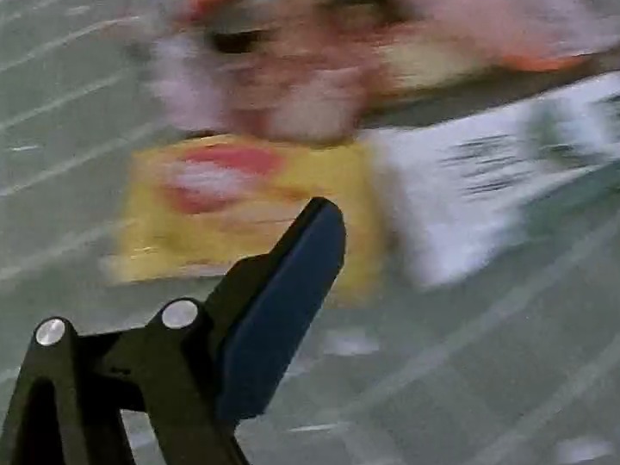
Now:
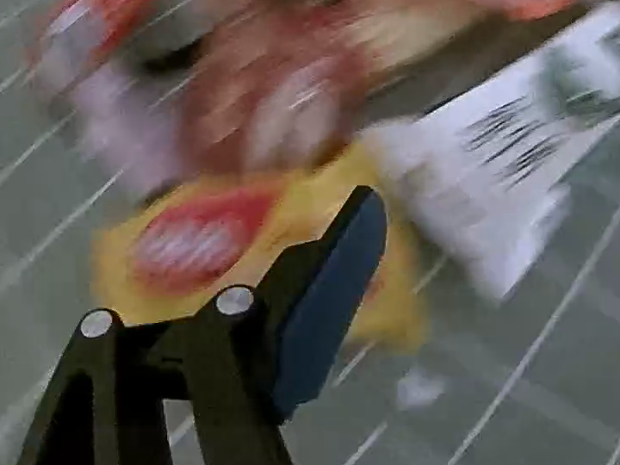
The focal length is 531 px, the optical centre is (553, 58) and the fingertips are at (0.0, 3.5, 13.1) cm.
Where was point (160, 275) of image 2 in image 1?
[180, 196]
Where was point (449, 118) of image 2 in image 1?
[440, 136]
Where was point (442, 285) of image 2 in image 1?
[396, 266]
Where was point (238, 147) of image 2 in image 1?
[267, 118]
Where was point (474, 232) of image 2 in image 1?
[430, 228]
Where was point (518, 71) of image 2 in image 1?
[511, 112]
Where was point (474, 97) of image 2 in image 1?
[466, 124]
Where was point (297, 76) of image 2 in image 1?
[328, 75]
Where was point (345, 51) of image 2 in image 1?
[373, 65]
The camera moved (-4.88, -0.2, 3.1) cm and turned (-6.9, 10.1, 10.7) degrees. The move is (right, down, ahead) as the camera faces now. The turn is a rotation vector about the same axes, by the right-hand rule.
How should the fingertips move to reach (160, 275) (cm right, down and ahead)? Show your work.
Same point in image 1: (180, 196)
Lens distortion: too large to triangulate
Depth by eye ≈ 12.6 cm
Right of the camera ≈ -12.8 cm
Down from the camera ≈ 7.0 cm
Offset = (right, down, depth) - fingertips = (-12.8, 7.0, 12.6) - (0.0, 3.5, 13.1) = (-12.8, 3.5, -0.5) cm
Between the fingers? no
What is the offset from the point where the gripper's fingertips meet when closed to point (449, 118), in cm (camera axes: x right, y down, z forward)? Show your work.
Same point in image 1: (440, 136)
Lens distortion: small
Without the rotation = (440, 136) rotated by (6.9, -10.1, -10.7) degrees = (351, 103)
Disparity in x = 351 - 449 = -98 px
Pixels from centre = 351 - 553 = -202 px
Depth = (focal length × move right - pixels from centre × move ahead) / disparity = (531 × (-4.88) - (-202) × 3.1) / (-98) = (-2591.28 - (-626.2)) / (-98) = -1965.08 / (-98) = 20.1 cm
Right of the camera = (x - centre x) × depth / focal length = (449 - 553) × 20.1 / 531 = -3.9 cm
Down from the camera = (y - centre y) × depth / focal length = (118 - 58) × 20.1 / 531 = 2.3 cm
Offset = (right, down, depth) - fingertips = (-3.9, 2.3, 20.1) - (0.0, 3.5, 13.1) = (-3.9, -1.2, 7.0) cm
Between the fingers? no
